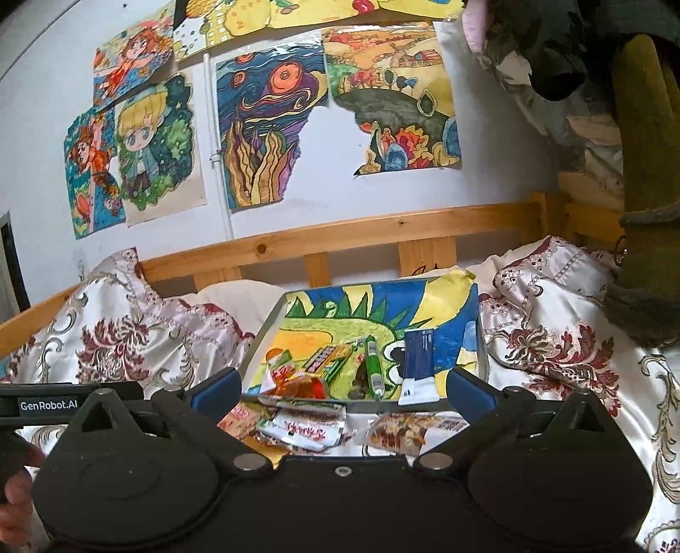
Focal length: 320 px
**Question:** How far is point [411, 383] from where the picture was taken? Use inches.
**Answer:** 14.0

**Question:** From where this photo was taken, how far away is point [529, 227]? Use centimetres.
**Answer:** 59.6

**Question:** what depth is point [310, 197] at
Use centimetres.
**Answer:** 66.7

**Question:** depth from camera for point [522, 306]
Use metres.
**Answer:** 0.416

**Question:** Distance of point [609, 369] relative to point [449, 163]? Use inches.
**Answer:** 20.6

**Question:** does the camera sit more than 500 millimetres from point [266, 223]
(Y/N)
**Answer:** Y

